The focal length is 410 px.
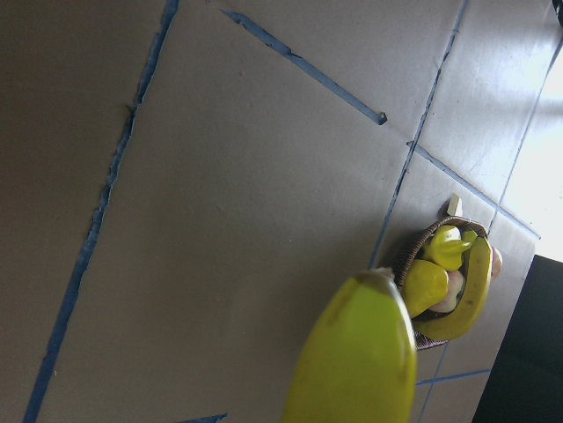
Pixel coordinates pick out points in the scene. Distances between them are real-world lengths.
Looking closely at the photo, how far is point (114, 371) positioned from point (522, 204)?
966 mm

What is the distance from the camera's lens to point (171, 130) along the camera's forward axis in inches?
13.34

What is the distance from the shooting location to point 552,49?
33.81 inches

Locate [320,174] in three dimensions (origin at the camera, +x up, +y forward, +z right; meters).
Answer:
(0.045, 0.474, 0.045)

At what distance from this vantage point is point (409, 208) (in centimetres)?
62.5

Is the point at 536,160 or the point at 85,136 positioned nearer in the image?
the point at 85,136

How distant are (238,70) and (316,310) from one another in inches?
12.40

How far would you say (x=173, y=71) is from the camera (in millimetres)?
327

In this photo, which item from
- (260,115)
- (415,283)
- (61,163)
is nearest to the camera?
(61,163)

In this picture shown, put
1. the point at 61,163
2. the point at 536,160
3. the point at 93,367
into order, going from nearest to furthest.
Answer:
1. the point at 61,163
2. the point at 93,367
3. the point at 536,160

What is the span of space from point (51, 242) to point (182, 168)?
0.381 feet

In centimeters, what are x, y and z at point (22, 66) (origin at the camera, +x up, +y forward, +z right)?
(9.4, 26.0, -16.6)

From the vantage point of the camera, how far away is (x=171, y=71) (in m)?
0.33

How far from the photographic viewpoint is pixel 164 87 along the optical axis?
0.33m

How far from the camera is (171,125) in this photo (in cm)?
33.7

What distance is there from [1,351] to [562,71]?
113.4cm

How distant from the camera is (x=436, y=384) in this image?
34.84 inches

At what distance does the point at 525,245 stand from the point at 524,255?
0.116 ft

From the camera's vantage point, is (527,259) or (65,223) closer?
(65,223)

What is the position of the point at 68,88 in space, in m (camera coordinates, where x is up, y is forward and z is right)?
(0.086, 0.280, -0.147)

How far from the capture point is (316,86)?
0.43m

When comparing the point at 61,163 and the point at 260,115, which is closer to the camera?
the point at 61,163

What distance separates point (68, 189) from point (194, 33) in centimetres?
15.7
